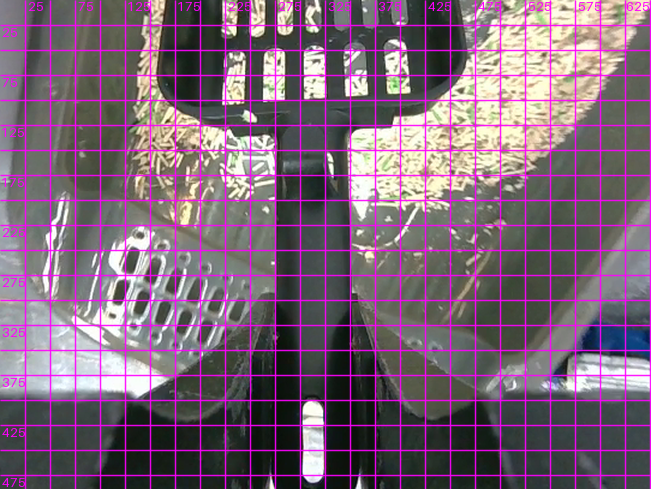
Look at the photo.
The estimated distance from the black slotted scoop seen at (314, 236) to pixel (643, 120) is 20.0 centimeters.
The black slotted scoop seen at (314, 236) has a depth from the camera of 13.6 centimeters.
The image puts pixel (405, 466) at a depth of 5.8 centimeters.
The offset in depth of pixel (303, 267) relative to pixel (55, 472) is 10.3 centimeters.
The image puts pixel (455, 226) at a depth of 26.6 centimeters.
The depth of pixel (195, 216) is 26.5 centimeters.
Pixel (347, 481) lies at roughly 11.3 centimeters from the camera.
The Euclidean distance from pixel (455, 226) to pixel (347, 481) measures 18.1 centimeters.
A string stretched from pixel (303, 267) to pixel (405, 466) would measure 8.0 centimeters.
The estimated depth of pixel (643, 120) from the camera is 23.6 centimeters.
